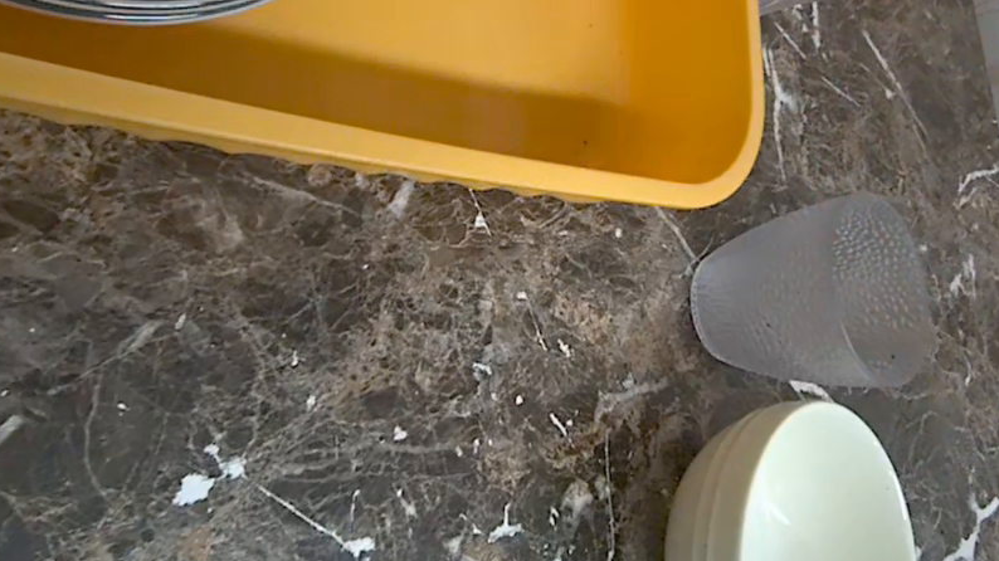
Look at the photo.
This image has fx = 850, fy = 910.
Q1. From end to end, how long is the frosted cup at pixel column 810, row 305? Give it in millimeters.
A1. 97 millimeters

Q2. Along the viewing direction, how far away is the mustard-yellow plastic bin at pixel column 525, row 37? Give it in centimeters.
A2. 35.0 centimeters

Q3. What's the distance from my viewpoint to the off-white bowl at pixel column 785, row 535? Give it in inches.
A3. 14.4 inches

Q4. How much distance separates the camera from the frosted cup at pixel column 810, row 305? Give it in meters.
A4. 0.328 meters

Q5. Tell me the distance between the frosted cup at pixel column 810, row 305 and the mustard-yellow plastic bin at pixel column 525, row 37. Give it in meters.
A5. 0.151 meters

